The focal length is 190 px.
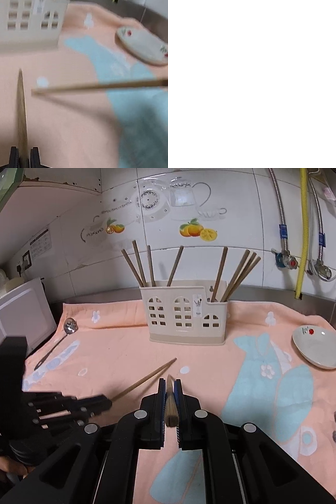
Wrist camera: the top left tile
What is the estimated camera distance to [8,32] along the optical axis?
0.914 ft

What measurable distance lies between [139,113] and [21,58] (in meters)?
0.216

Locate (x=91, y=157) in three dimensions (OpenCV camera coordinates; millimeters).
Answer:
(11, 79, 192)

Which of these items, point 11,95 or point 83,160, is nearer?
point 83,160

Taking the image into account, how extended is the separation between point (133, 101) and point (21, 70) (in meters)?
0.192

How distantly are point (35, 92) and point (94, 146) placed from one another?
0.348ft

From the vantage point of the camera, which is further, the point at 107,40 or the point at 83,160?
the point at 107,40

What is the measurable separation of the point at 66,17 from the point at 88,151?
0.353 metres

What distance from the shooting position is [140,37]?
57.7 cm

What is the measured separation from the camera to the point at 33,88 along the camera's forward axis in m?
0.249

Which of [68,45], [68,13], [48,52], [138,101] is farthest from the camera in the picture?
[68,13]

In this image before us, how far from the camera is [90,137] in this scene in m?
0.214

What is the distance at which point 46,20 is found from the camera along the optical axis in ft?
1.019

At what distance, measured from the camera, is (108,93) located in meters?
0.303

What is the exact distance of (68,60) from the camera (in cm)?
34.6

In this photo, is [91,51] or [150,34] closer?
[91,51]

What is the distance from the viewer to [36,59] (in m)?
0.313

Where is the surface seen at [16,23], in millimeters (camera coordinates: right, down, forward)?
(-104, -101, 278)

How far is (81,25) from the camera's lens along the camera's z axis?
495 mm

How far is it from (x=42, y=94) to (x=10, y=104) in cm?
4.9

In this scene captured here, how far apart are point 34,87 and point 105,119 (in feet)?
0.355

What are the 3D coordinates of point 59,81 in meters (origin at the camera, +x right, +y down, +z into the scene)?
(-0.038, -0.004, 0.284)

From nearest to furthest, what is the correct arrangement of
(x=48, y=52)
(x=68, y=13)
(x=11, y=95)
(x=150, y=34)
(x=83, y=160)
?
(x=83, y=160), (x=11, y=95), (x=48, y=52), (x=68, y=13), (x=150, y=34)
